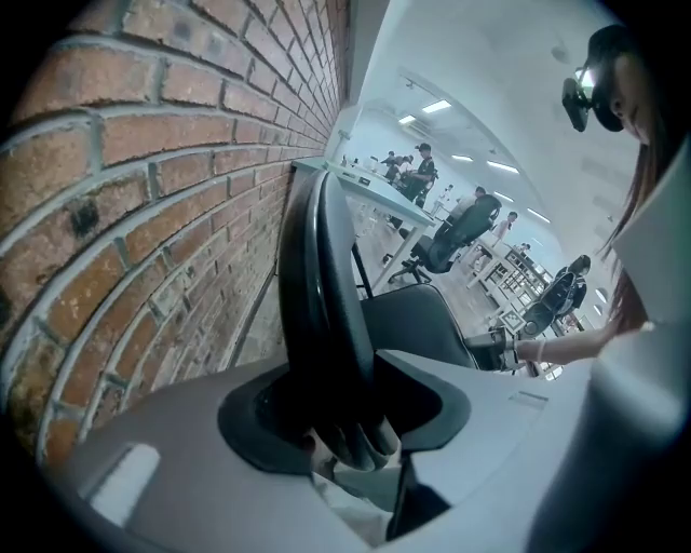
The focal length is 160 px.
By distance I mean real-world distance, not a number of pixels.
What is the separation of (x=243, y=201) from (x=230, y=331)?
47.1 cm

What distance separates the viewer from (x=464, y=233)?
1148mm

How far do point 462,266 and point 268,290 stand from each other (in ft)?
12.627

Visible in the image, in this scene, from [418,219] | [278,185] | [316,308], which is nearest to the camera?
[316,308]

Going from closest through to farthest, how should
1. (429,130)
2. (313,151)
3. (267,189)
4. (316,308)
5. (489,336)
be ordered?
1. (316,308)
2. (489,336)
3. (267,189)
4. (313,151)
5. (429,130)

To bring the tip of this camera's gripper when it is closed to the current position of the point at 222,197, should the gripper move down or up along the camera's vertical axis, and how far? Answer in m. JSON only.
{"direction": "up", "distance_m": 0.207}

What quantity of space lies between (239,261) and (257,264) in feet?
0.730

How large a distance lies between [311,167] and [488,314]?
9.730 feet

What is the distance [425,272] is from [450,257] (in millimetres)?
757

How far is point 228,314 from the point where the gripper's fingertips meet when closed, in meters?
0.555

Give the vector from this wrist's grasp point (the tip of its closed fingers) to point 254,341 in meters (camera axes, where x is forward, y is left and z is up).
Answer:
(0.612, 0.466, -0.304)

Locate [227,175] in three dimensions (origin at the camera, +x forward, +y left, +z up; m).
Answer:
(0.257, 0.237, 0.193)

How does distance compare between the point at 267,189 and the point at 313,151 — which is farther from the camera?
the point at 313,151

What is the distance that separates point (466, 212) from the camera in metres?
1.020

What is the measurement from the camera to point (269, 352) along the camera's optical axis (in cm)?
71.8

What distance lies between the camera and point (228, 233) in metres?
0.348

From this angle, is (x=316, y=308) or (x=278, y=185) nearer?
(x=316, y=308)

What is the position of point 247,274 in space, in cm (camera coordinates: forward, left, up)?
(59.0, 38.6, -1.4)

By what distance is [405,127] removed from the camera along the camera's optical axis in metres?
4.233

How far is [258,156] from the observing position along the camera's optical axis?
344mm

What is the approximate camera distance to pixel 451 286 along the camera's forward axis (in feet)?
7.085

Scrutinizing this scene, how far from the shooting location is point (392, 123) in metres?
4.268

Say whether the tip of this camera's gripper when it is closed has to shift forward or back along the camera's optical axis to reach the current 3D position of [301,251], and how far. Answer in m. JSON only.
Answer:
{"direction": "back", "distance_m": 0.028}

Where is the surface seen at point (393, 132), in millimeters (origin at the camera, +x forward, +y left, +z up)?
(4348, -1627, 4673)

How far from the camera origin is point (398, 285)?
162.5 centimetres

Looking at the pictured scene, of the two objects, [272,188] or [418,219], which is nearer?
[272,188]

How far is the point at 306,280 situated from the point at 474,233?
5.140 ft
